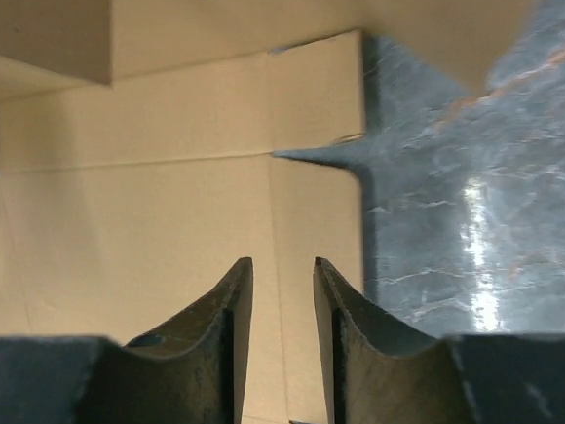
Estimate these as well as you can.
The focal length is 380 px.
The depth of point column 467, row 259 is 199 millimeters.
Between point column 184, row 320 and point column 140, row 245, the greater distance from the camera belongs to point column 140, row 245.
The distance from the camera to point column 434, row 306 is 209 millimeters.
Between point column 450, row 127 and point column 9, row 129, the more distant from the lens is point column 9, row 129.
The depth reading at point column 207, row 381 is 60 millimeters.
